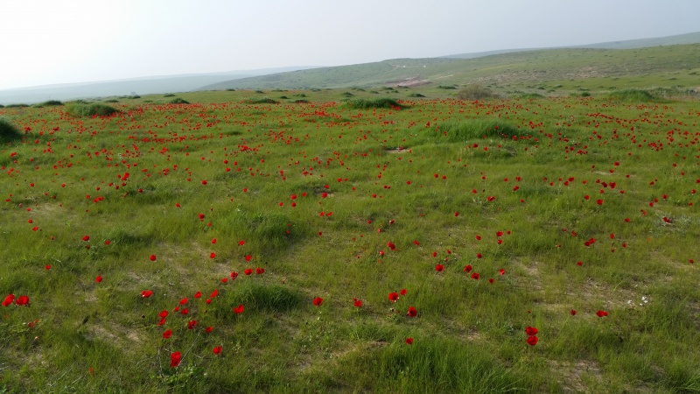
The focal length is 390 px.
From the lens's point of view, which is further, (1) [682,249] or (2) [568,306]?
(1) [682,249]

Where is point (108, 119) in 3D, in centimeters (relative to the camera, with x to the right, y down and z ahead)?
(-1102, -354, 1773)

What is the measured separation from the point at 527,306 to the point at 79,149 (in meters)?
13.3

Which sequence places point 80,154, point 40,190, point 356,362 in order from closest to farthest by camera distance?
1. point 356,362
2. point 40,190
3. point 80,154

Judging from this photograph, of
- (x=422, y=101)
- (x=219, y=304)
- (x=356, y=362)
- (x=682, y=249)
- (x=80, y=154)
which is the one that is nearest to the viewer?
(x=356, y=362)

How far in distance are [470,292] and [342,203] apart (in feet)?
11.0

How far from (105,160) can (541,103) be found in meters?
22.5

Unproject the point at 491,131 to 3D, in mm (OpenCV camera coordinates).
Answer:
(4555, -2101, 12508)

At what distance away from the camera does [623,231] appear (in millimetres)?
6105

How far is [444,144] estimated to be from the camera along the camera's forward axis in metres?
11.5

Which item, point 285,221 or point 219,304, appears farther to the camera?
point 285,221

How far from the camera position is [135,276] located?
16.3ft

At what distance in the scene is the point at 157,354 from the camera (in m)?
3.54

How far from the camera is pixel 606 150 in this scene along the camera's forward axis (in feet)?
36.7

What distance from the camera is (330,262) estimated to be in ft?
17.5

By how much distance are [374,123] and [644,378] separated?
47.5ft

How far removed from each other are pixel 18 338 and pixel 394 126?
13.4 m

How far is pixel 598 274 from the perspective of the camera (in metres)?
4.96

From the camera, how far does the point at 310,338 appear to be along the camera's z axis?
3836mm

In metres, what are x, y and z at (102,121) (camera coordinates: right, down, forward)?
(-10.97, -3.36, 17.22)

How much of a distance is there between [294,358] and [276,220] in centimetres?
297

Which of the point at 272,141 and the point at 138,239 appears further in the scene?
the point at 272,141

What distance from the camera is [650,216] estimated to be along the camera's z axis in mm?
6656
